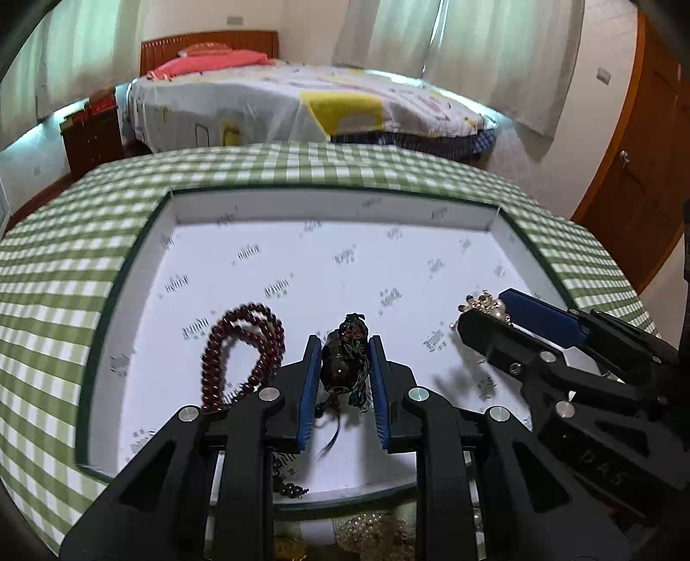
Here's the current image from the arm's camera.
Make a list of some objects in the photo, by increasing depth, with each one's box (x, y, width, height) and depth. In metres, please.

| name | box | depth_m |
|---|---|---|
| dark red bead bracelet | [201, 303, 84, 109] | 0.140 |
| bed | [128, 31, 368, 130] | 0.390 |

